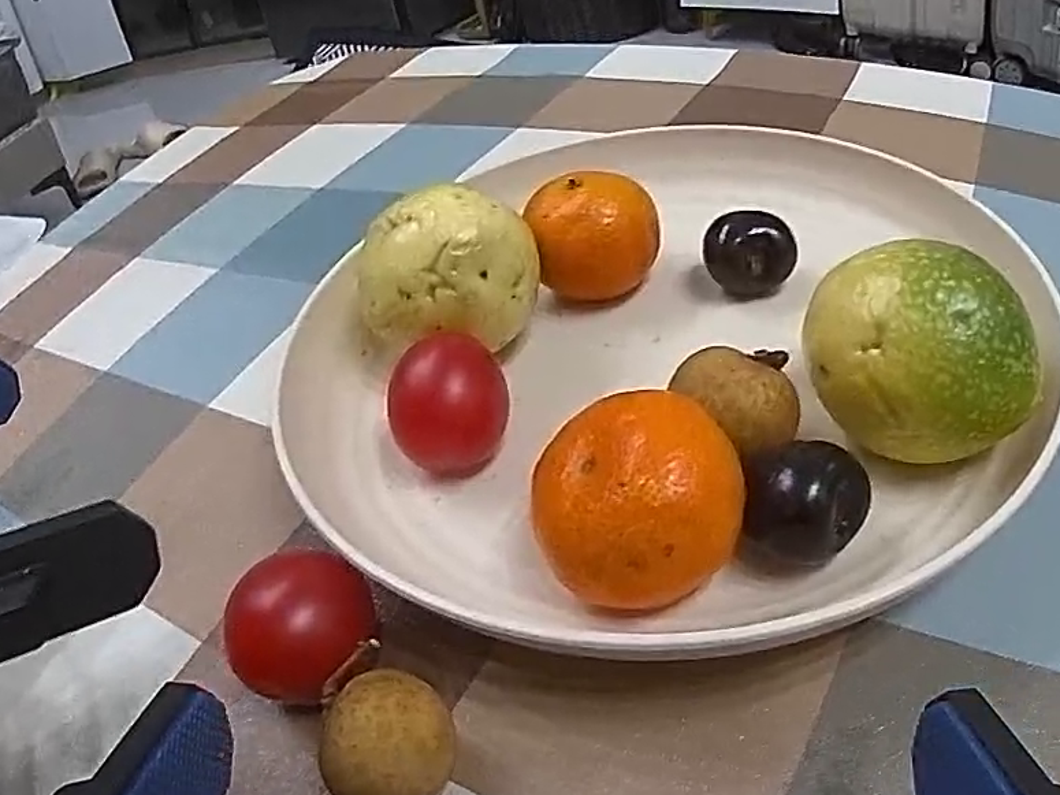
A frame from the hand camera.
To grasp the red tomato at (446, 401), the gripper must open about 29 mm.
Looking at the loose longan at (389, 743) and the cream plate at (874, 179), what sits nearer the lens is the loose longan.
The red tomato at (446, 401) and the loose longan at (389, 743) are 82 mm apart.
